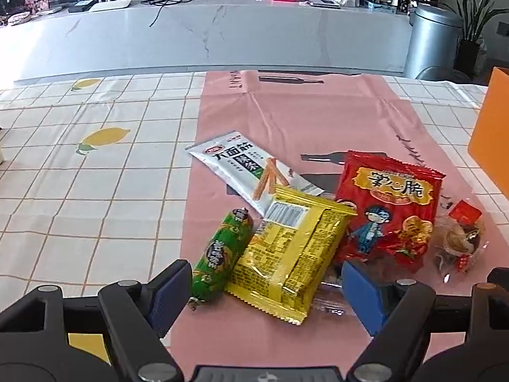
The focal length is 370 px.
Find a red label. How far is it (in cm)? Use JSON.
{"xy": [462, 234], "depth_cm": 25.1}
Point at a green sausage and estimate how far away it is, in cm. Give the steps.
Position in the image: (221, 254)
Opposite edges: (204, 250), (234, 267)
Size in the image = sqrt((234 - 204)^2 + (267 - 250)^2) = 34 px
Actual size ≈ 2.3 cm
Depth = focal length * actual size / size in the image = 370 * 2.3 / 34 = 25.0 cm
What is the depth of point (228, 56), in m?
1.667
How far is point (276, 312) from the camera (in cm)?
21.9
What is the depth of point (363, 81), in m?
0.563
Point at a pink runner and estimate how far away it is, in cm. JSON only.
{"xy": [314, 116], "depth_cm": 45.3}
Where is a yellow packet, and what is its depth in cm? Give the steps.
Position in the image: (290, 249)
Opposite edges: (262, 311), (314, 196)
Size in the image = sqrt((314 - 262)^2 + (311 - 196)^2) = 126 px
Actual size ≈ 8.7 cm
Depth = focal length * actual size / size in the image = 370 * 8.7 / 126 = 25.5 cm
